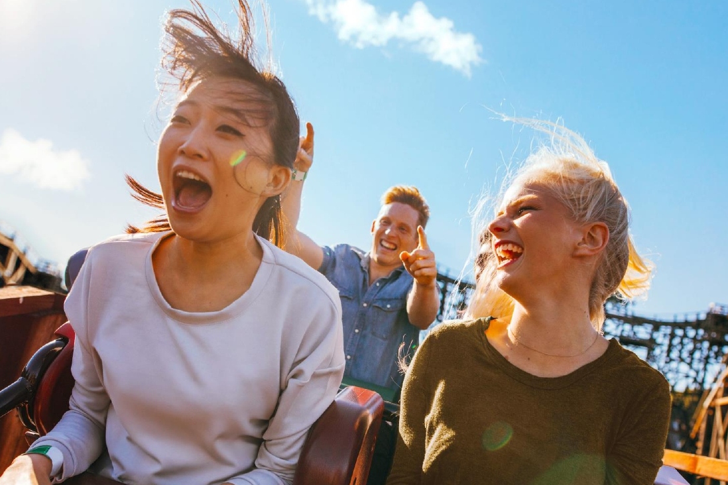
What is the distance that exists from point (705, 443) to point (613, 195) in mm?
15860

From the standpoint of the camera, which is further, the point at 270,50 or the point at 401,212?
the point at 401,212

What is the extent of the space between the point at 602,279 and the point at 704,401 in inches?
592

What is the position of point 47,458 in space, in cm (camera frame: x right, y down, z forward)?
(-59, 40, 97)

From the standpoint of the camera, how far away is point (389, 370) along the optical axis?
2879 mm

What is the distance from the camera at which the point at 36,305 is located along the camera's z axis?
1955 mm

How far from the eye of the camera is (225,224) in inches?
43.8

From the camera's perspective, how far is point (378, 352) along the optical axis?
286 cm

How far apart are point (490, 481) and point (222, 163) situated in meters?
0.88

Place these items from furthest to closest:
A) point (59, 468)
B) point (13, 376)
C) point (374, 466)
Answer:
point (13, 376) → point (374, 466) → point (59, 468)

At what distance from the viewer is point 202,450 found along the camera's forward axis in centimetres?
107

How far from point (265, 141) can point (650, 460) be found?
103 centimetres

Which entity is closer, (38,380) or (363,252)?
(38,380)

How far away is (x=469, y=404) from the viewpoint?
1.27 meters

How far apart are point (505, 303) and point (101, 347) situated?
107 centimetres

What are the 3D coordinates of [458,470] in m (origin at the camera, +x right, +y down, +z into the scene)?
(0.21, 0.51, 1.22)

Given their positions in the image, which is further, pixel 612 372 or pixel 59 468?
pixel 612 372

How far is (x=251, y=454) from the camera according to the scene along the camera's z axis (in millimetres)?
1101

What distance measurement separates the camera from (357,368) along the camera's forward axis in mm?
2841

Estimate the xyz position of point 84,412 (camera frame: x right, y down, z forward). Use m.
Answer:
(-0.63, 0.38, 1.19)

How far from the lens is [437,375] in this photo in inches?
53.4

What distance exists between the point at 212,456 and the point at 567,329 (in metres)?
0.85

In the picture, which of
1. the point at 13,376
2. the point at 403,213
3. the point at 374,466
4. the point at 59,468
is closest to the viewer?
the point at 59,468
